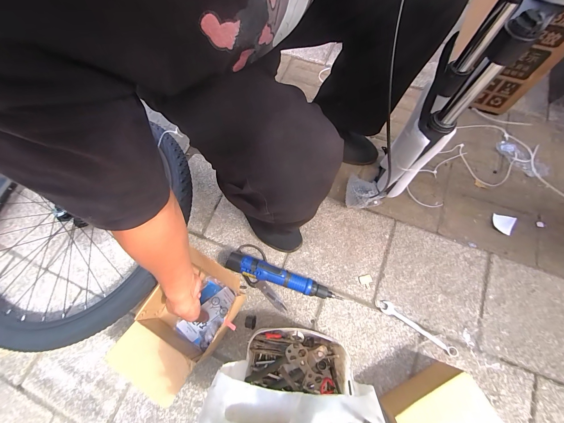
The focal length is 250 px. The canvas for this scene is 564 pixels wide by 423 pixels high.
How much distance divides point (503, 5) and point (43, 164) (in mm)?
583

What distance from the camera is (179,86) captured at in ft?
0.821

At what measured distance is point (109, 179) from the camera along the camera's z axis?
23.2 centimetres

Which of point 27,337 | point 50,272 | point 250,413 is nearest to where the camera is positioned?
point 250,413

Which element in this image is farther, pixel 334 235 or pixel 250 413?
pixel 334 235

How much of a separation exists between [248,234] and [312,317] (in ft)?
0.920

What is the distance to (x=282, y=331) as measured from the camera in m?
0.592

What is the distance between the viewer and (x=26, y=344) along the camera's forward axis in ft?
1.842

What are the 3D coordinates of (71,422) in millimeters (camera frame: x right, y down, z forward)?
(-480, 481, 568)

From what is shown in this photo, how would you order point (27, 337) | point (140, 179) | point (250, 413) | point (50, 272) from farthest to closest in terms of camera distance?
1. point (50, 272)
2. point (27, 337)
3. point (250, 413)
4. point (140, 179)

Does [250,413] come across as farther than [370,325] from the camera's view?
No

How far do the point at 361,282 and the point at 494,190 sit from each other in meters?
0.483

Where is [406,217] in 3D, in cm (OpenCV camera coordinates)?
(35.6, 1.6, 71.0)

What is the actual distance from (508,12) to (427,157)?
0.724ft

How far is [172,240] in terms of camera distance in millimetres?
381

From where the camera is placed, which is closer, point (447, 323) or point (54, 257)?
point (447, 323)

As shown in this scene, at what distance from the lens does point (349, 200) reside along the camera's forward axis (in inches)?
27.17

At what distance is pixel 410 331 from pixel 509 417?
24.3 cm

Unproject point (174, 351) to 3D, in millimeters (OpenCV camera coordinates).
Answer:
(-228, 296, 525)

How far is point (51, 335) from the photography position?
0.561 m

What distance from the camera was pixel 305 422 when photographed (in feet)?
0.960

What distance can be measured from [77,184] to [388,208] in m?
0.699

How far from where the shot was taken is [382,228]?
703 millimetres
